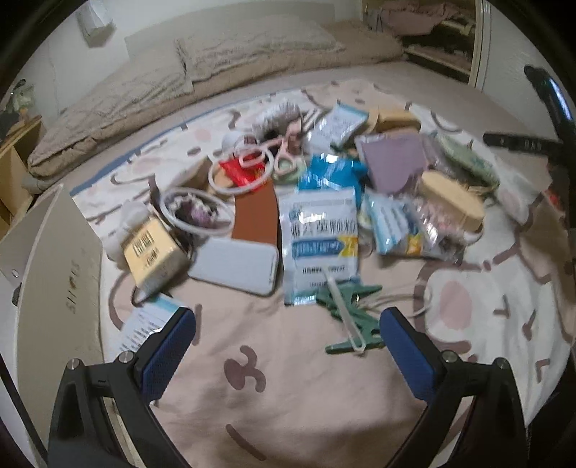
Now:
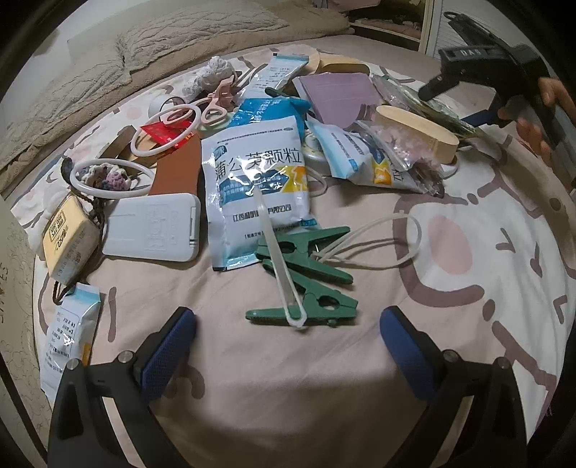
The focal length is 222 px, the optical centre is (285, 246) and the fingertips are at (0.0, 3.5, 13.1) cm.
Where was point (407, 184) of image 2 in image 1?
[433, 253]
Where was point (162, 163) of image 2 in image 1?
[240, 204]
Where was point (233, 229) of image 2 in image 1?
[301, 277]
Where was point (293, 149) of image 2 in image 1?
[351, 220]
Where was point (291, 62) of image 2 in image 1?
[353, 115]
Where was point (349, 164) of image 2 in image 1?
[390, 240]
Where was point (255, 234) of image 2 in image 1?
[317, 284]
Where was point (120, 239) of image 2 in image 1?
[207, 267]
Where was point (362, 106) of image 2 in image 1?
[410, 173]
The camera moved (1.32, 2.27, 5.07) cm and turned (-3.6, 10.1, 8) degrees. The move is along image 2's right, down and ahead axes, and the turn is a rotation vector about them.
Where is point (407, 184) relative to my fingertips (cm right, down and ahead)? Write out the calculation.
Same point in image 1: (433, 253)
Lens distortion: too large to triangulate
Depth: about 13.6 cm
Right of the camera: about 8.6 cm
Down from the camera: about -4.4 cm
From the fingertips = (right, down, depth) - fingertips = (8.6, -4.4, 13.6) - (0.0, 3.5, 13.1) = (8.6, -7.9, 0.5) cm
Would closing now pinch that exact spot? no
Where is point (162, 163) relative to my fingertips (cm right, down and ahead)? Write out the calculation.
Same point in image 1: (240, 204)
Lens distortion: too large to triangulate
Depth: about 15.7 cm
Right of the camera: about -10.5 cm
Down from the camera: about -7.0 cm
From the fingertips = (right, down, depth) - fingertips = (-10.5, -7.0, 15.7) - (0.0, 3.5, 13.1) = (-10.5, -10.5, 2.6) cm
Would closing now pinch that exact spot? no
